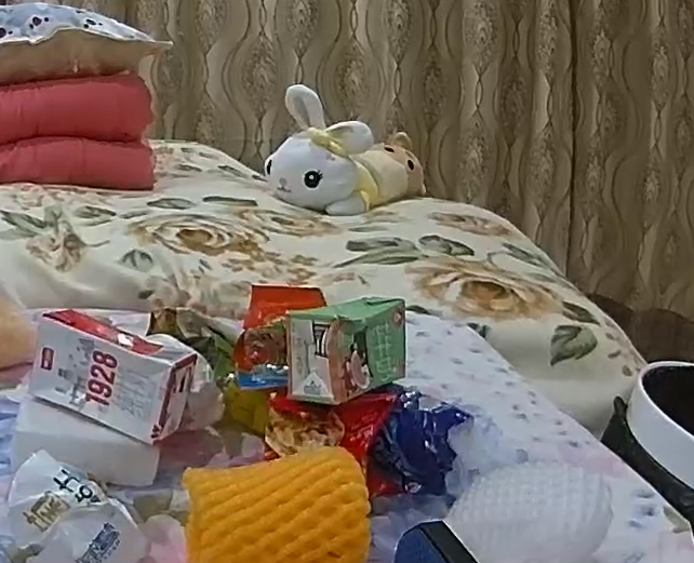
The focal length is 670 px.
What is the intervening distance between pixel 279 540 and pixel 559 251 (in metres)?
1.697

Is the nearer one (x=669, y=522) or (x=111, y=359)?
(x=111, y=359)

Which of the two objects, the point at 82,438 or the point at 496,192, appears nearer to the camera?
the point at 82,438

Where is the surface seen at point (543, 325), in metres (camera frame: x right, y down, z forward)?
(0.218, 0.043, 0.708)

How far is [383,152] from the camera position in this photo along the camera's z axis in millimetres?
1218

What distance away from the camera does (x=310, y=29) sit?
1683 millimetres

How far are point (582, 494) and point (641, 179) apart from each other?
1.731 m

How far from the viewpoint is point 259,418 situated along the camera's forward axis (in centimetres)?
40.6

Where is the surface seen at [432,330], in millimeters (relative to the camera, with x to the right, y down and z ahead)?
(84, 45, 644)

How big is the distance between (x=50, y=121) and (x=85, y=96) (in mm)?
72

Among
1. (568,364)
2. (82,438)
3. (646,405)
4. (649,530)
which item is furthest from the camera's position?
(568,364)

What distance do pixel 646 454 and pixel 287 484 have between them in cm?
29.3

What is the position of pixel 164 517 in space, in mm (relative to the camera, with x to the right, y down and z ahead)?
(-86, 117, 306)

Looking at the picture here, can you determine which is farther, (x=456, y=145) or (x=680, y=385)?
(x=456, y=145)

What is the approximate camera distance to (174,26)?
1698 mm

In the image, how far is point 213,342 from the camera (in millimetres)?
457

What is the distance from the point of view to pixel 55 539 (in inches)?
8.69

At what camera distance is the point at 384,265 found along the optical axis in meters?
0.780

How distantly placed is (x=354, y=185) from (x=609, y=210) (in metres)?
1.058

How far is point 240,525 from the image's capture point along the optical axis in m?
0.252

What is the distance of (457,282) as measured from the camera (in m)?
0.751

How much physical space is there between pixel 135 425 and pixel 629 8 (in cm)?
187.8

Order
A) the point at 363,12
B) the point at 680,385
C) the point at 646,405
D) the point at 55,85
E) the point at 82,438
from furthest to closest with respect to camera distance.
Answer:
1. the point at 363,12
2. the point at 55,85
3. the point at 680,385
4. the point at 646,405
5. the point at 82,438
